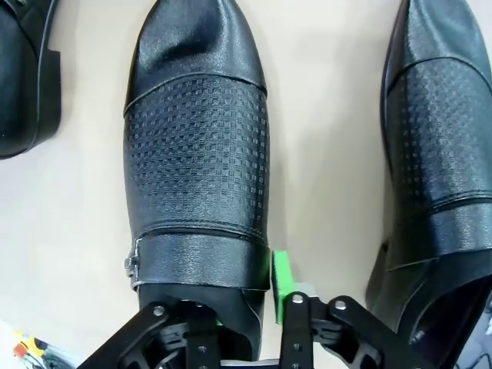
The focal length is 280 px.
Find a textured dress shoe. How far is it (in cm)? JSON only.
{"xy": [197, 173], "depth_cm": 12.0}
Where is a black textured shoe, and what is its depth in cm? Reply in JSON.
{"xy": [29, 67], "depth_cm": 14.2}
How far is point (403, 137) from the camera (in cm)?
13.4
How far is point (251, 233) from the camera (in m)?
0.123
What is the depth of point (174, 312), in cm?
9.6
